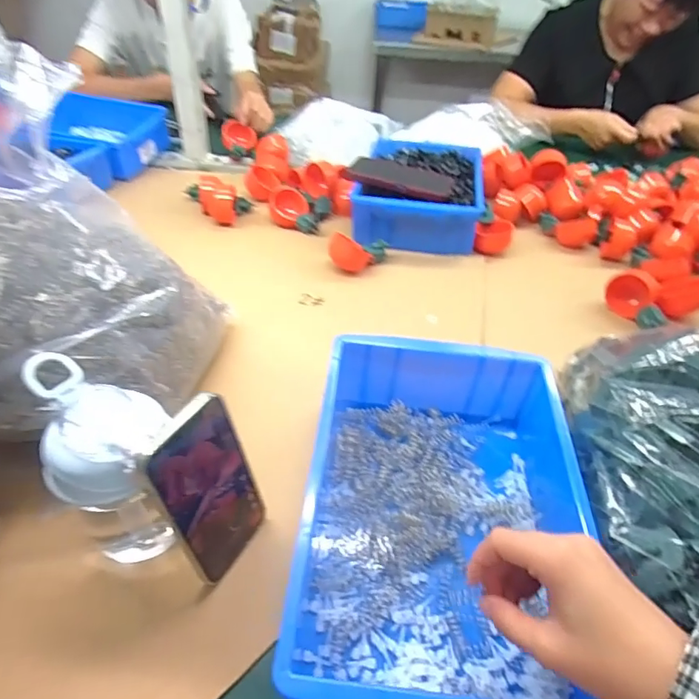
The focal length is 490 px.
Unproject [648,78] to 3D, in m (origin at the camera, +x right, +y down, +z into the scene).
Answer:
(0.804, -0.728, 1.316)

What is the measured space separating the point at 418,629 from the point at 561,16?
1.47m

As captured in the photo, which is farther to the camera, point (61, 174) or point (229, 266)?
point (229, 266)

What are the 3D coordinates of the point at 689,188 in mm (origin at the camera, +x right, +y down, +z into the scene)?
(581, -276, 837)

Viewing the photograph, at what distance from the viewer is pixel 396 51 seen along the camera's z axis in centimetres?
200.1

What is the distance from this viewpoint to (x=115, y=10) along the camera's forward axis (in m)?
1.27

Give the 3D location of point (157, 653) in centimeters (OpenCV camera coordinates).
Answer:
(-13.3, 21.1, 33.9)

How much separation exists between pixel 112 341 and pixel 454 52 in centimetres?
207.2

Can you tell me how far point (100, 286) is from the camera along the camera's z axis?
0.41m

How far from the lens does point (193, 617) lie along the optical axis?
360 mm

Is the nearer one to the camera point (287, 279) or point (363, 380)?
point (363, 380)

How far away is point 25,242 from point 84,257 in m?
0.04

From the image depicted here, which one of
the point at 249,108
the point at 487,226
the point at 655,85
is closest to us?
the point at 487,226

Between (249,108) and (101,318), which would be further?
(249,108)

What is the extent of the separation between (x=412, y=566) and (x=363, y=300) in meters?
0.38

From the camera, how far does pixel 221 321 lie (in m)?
0.56

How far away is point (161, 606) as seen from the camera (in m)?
0.36

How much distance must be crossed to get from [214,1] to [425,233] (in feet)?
3.33

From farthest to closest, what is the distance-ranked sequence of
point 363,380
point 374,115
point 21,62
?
point 374,115
point 363,380
point 21,62

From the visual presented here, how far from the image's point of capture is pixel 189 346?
1.616 feet

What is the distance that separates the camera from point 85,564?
0.39m

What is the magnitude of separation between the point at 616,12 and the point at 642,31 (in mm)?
81

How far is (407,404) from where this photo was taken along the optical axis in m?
0.51
